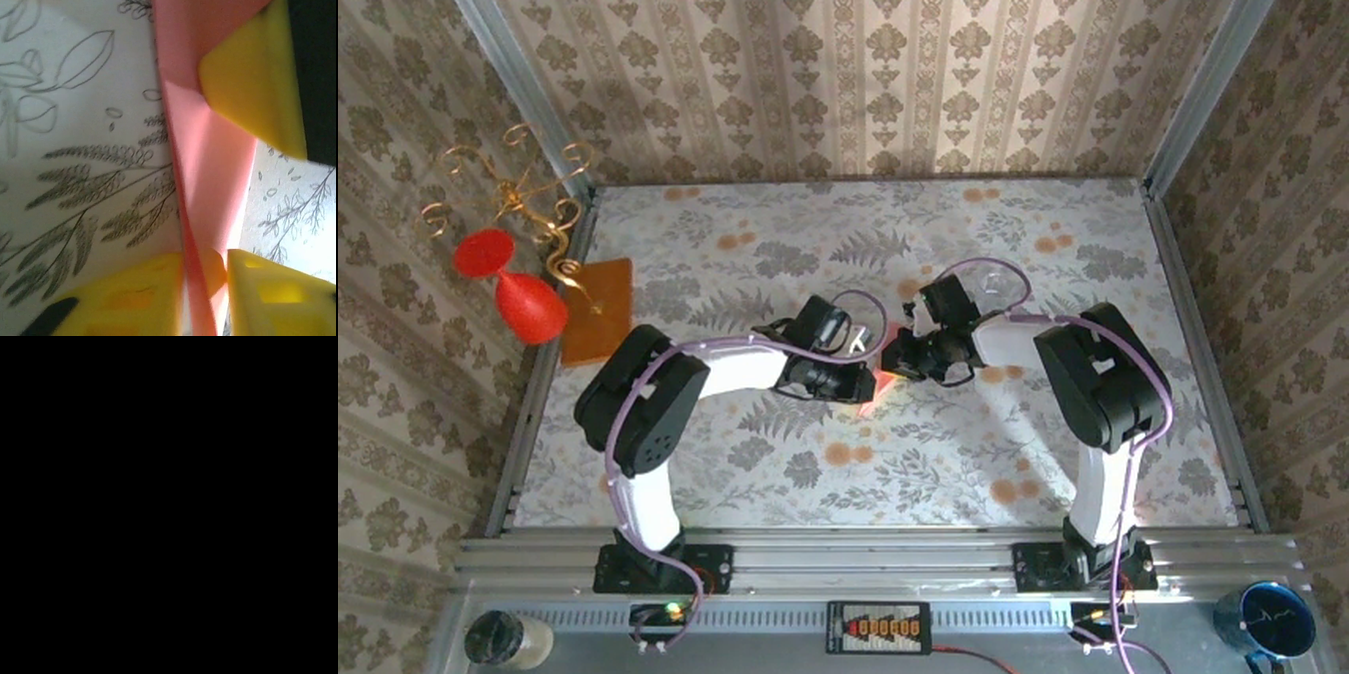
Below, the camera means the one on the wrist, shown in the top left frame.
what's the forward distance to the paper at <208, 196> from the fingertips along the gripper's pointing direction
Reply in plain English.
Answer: That'd be 1.4 centimetres.
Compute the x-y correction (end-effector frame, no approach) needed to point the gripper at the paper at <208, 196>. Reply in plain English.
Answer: Move the gripper 0.1 centimetres to the right and 1.8 centimetres up.
